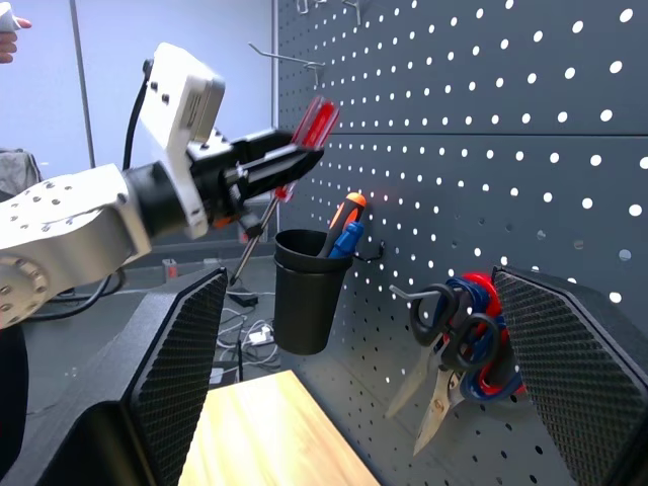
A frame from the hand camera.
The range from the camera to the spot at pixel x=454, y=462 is 33.3 cm.
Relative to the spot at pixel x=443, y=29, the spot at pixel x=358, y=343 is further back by 17.5 cm.
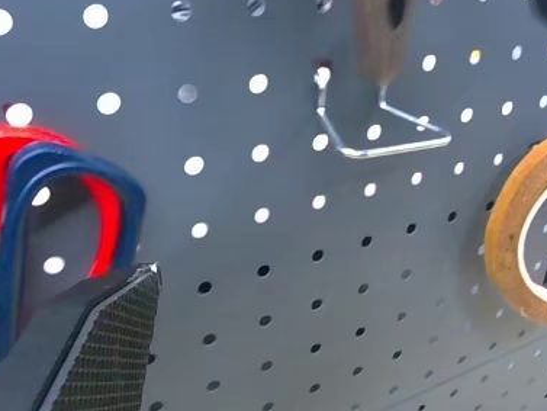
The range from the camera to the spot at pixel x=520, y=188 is 24.0 cm.
